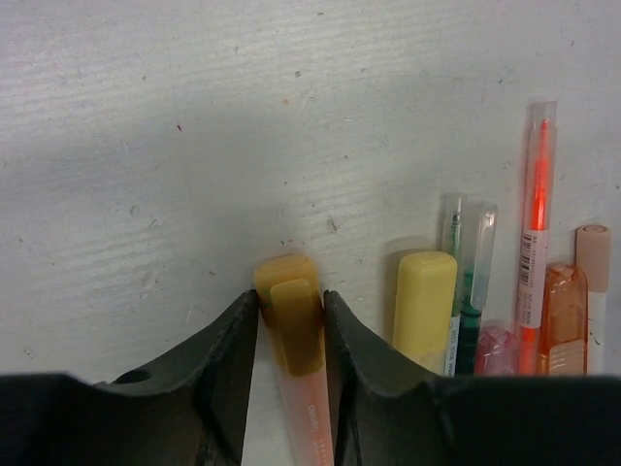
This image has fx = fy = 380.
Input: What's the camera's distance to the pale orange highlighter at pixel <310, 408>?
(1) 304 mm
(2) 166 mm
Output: (2)
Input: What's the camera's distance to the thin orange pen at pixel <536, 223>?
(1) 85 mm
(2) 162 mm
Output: (2)
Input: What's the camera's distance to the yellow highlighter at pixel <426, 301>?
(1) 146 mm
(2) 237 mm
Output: (1)
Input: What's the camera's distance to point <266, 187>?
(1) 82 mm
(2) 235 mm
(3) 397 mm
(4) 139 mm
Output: (4)
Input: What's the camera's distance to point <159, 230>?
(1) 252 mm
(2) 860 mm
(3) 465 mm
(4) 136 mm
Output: (4)
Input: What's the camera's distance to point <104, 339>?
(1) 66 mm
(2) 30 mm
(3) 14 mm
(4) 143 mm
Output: (4)
